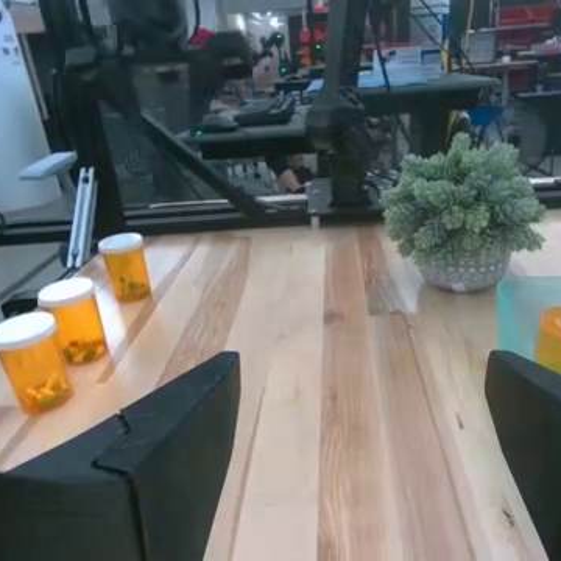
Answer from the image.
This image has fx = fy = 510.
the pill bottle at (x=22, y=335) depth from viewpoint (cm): 35
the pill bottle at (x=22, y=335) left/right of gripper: left
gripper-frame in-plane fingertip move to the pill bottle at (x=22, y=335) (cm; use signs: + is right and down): (-22, 10)
